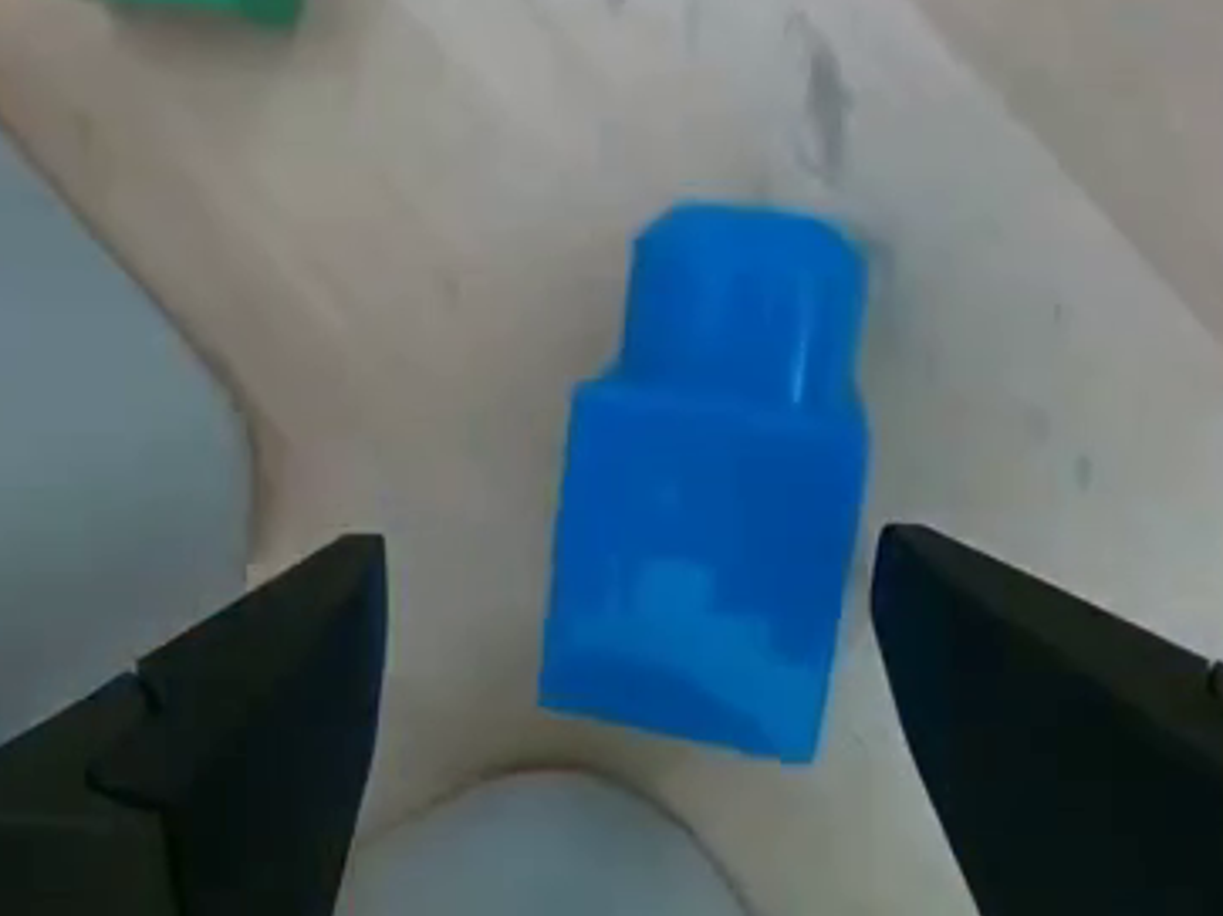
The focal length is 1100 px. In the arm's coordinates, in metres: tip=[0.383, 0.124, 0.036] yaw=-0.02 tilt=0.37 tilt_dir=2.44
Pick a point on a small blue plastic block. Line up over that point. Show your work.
Small blue plastic block: pixel (714, 464)
Spot straight below the gripper: (641, 544)
Error right in the image: about 0.008 m
Error up in the image: about 0.009 m
Image right, in the arm's axes = (cos(yaw), sin(yaw)) = (cos(-0.02), sin(-0.02)) = (1.000, -0.020)
Image up, in the arm's axes = (-sin(yaw), cos(yaw)) = (0.020, 1.000)
Move = error right * image right + error up * image up = 0.008 * (1.000, -0.020) + 0.009 * (0.020, 1.000) = (0.008, 0.009) m
Goal = tip + move = (0.383, 0.124) + (0.008, 0.009) = (0.391, 0.133) m
Length of the move = sqrt(0.008^2 + 0.009^2) = 0.012 m
Lined up before the move (within 0.02 m)? 0.012 < 0.02, so yes
